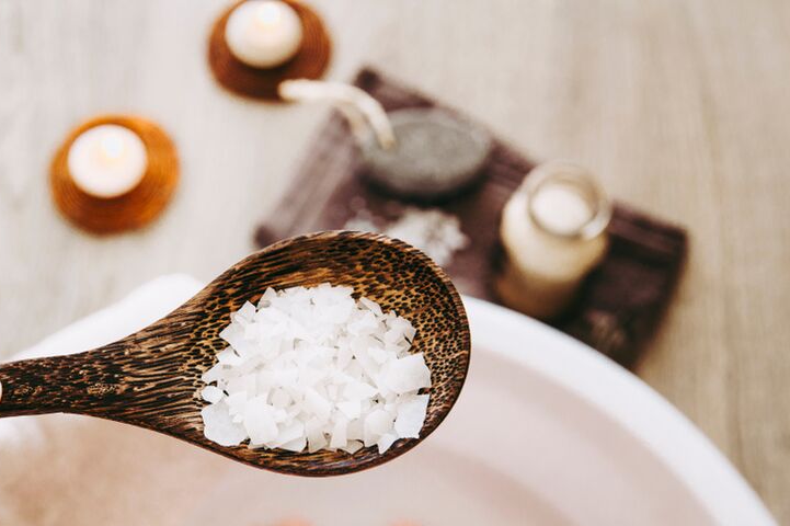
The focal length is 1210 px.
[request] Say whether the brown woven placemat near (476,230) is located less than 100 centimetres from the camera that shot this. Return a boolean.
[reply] true
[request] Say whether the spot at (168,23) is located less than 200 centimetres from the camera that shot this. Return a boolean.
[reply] true
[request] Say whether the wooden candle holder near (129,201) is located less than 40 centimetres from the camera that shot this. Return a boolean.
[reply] false
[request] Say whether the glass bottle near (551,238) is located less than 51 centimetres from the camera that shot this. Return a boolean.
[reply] false
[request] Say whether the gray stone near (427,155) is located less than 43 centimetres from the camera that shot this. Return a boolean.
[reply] false
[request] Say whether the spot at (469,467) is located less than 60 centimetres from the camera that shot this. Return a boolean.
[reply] false
